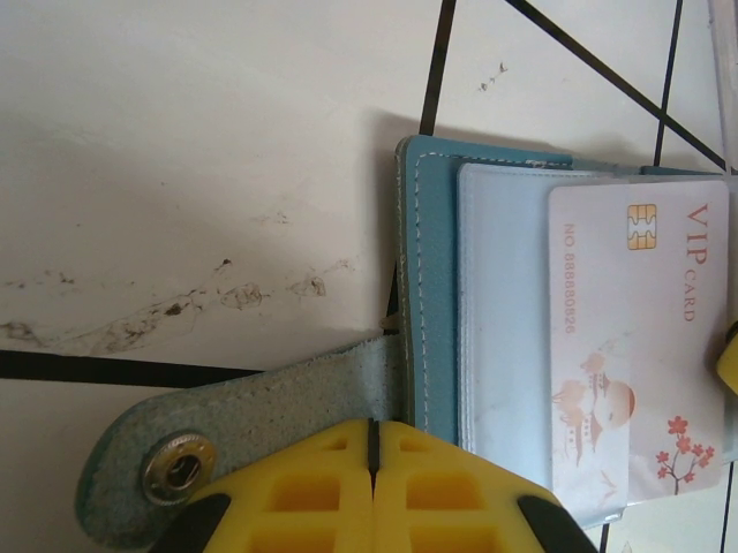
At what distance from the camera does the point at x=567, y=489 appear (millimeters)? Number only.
115

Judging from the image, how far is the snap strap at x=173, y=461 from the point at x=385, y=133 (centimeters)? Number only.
7.3

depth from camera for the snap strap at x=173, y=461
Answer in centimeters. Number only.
7.2

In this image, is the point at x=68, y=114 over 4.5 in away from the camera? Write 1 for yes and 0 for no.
0

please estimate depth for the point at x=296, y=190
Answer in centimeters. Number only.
8.5

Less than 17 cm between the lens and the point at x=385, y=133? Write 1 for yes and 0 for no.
1

